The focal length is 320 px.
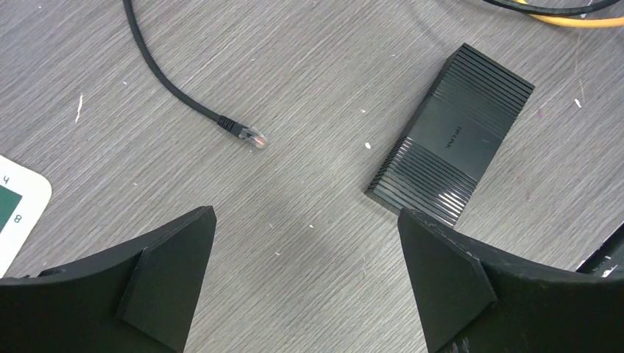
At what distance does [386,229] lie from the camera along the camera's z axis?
10.13 inches

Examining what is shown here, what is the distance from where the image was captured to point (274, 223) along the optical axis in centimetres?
25.5

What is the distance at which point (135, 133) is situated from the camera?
259mm

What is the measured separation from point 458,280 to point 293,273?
17.6cm

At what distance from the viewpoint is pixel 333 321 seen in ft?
0.817

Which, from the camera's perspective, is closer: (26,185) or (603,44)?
(26,185)

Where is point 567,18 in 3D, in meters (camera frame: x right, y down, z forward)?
(0.224, -0.139, 0.275)

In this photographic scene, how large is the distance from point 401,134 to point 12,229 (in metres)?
0.320

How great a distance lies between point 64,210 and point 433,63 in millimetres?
328

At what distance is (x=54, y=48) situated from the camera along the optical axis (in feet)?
0.868

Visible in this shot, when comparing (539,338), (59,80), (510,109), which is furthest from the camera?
(59,80)

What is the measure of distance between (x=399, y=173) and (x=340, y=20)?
14.4 centimetres

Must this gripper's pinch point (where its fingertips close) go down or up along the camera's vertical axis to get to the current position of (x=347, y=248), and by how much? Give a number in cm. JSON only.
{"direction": "down", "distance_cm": 3.9}

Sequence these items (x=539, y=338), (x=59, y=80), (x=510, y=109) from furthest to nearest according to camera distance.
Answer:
(x=59, y=80)
(x=510, y=109)
(x=539, y=338)

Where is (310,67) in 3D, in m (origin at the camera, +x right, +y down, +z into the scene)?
(-0.001, -0.093, 0.268)

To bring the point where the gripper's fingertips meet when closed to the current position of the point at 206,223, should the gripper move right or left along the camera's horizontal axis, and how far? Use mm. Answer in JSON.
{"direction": "left", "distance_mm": 43}

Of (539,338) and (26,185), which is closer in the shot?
(539,338)

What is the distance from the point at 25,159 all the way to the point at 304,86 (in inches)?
9.25

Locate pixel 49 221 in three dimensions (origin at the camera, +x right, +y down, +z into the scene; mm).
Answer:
(-209, 36, 251)

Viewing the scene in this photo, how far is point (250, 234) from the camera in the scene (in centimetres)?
25.4

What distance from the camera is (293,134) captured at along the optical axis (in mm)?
263

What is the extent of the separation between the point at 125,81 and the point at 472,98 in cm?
28.0

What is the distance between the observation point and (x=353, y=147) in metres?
0.263

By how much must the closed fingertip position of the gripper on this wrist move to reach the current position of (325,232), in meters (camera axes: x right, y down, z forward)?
(0.014, 0.026, 0.106)

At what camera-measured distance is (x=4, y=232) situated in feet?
0.816

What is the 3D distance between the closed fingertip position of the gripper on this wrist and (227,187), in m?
0.126
